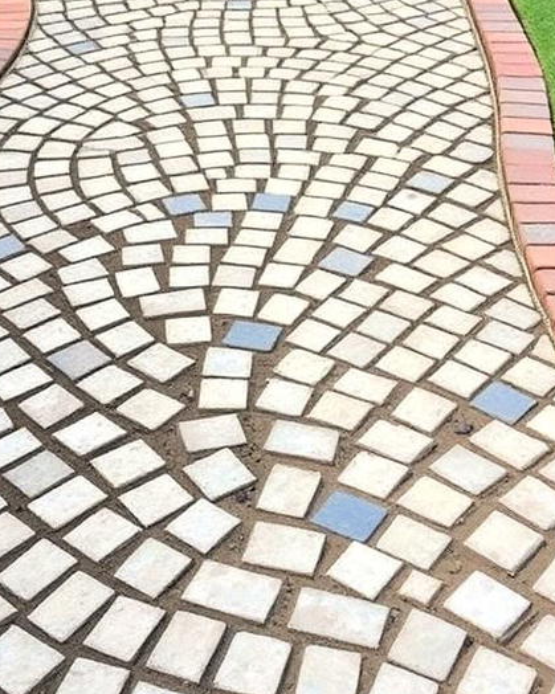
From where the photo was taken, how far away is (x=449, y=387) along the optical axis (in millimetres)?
3304

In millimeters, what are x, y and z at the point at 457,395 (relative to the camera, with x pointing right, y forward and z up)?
(486, 3276, -129)

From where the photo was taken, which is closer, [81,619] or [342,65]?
[81,619]

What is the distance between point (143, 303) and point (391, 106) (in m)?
1.79

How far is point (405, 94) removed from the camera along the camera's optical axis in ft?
16.6

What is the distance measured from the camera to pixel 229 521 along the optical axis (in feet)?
9.40

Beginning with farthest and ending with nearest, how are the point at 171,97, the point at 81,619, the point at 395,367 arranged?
the point at 171,97
the point at 395,367
the point at 81,619

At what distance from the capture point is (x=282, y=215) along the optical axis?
4123 mm

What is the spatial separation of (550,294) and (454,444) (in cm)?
79

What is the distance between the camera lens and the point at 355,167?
4434 mm

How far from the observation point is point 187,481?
2.98 m

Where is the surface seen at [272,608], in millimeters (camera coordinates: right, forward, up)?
(-12, 2649, -563)

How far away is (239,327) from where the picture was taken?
355 cm

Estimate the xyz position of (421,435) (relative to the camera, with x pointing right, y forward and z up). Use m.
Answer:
(0.37, 3.13, -0.23)

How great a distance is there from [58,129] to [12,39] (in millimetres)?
988

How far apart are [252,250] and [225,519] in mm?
1274

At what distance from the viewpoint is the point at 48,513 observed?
2.88m

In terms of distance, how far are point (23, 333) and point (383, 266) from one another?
115cm

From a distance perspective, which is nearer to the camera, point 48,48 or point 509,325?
point 509,325

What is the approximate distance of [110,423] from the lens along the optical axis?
10.4 feet

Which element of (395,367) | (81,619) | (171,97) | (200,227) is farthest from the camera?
(171,97)

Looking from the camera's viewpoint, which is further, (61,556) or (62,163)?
(62,163)

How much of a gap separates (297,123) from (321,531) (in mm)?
2350
